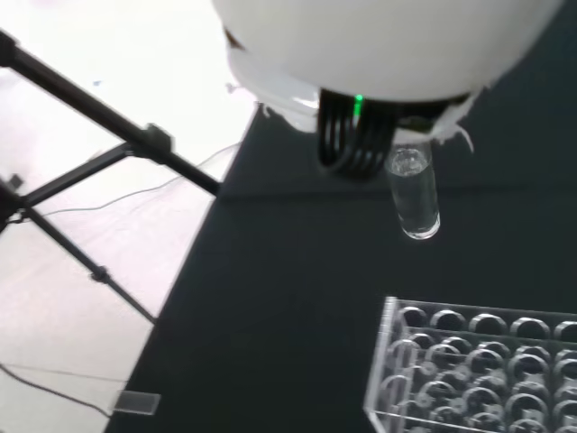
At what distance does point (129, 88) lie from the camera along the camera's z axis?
2.296 meters

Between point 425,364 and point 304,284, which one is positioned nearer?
point 425,364

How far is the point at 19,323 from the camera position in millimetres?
1731

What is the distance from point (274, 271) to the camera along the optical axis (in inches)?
20.91

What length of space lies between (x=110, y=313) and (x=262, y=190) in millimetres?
1169

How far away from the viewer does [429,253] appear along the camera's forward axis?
484mm

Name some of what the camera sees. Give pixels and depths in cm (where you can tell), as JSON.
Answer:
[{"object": "rack", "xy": [478, 370], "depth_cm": 39.9}, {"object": "test tube", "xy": [412, 194]}]

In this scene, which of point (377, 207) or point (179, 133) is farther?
point (179, 133)

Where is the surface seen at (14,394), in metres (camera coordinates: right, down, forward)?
(-0.767, 0.493, 1.543)

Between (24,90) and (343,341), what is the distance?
2.702m

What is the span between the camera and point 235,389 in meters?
0.459

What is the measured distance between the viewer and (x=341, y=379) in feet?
1.420

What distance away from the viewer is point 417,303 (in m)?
0.441

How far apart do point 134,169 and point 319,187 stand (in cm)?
152.8

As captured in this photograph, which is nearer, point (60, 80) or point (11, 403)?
point (60, 80)

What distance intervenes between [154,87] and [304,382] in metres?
2.003

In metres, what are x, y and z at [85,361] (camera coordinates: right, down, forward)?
(-0.571, 0.400, 1.543)

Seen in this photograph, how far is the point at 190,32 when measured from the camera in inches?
96.34
